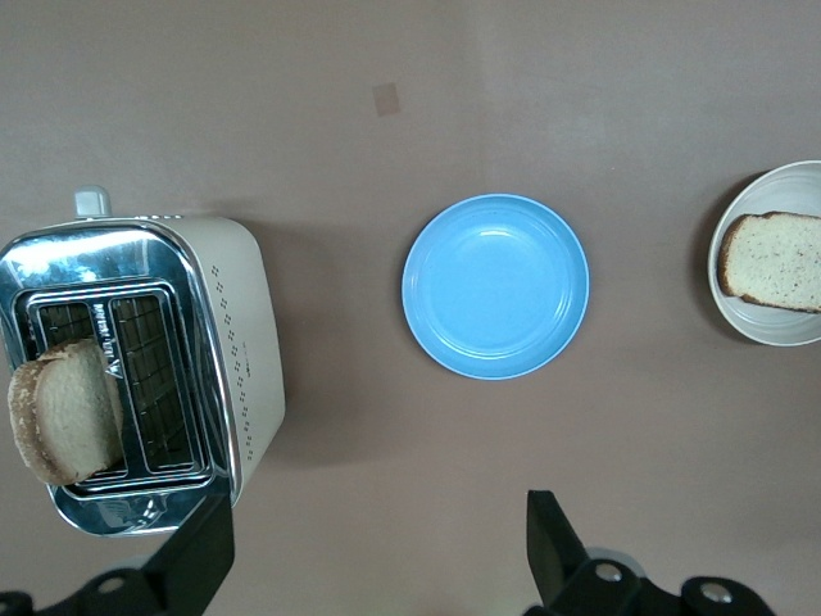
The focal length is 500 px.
width of the blue plate at (x=497, y=276) in scene = 199 millimeters
greater camera distance (the slice at (x=771, y=250), the toaster at (x=169, y=291)) = The slice
the toaster at (x=169, y=291) → the blue plate at (x=497, y=276) length = 323 millimeters
the blue plate at (x=497, y=276) observed depth = 539 millimeters
